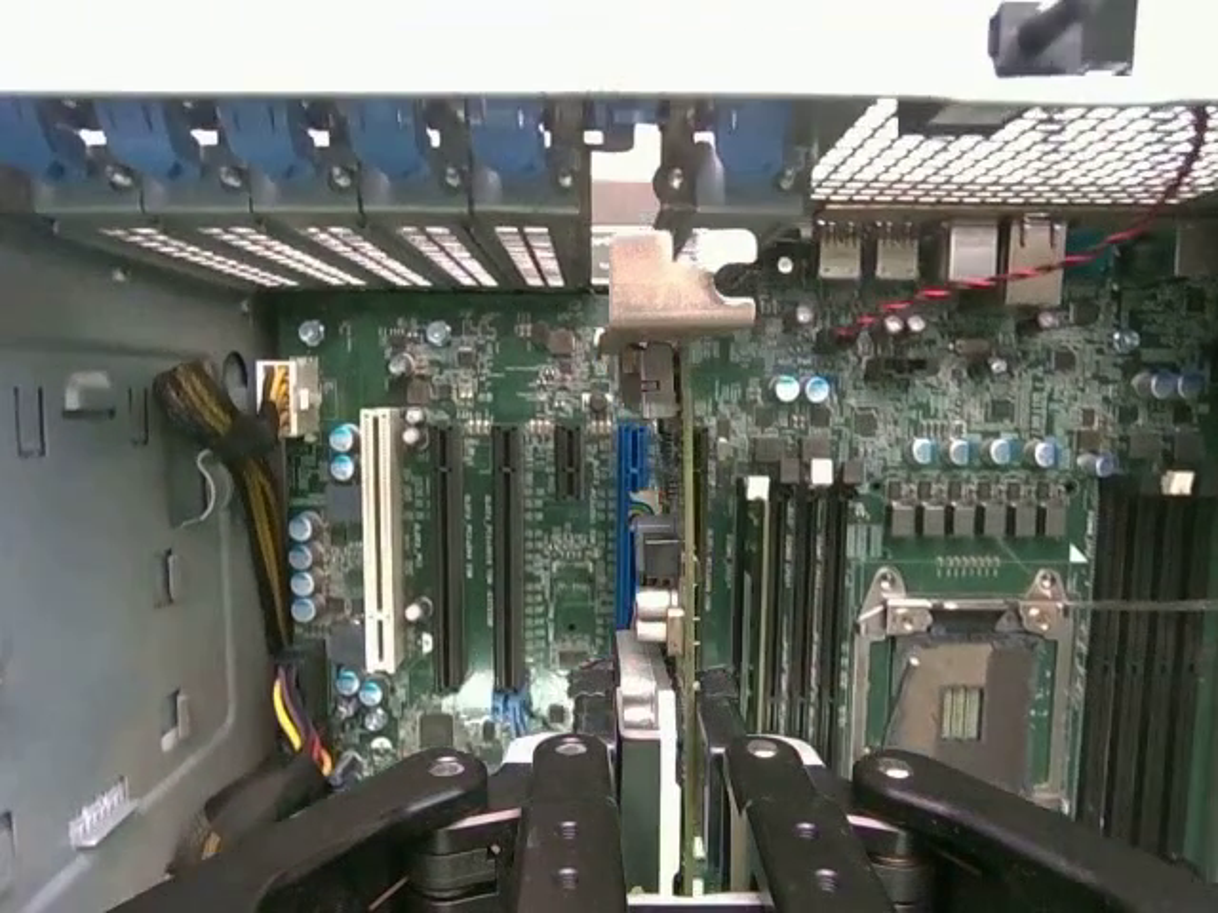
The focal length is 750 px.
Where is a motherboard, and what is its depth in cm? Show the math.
Position in the image: (910, 474)
Edges: (291, 533), (1200, 522)
Apparent size = sqrt((1200 - 291)^2 + (533 - 522)^2) = 909 px
Actual size ≈ 30.2 cm
Depth = focal length * actual size / apparent size = 750 * 30.2 / 909 = 24.9 cm
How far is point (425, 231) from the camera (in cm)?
15.6
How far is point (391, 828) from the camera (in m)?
0.09
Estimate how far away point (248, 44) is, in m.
0.09
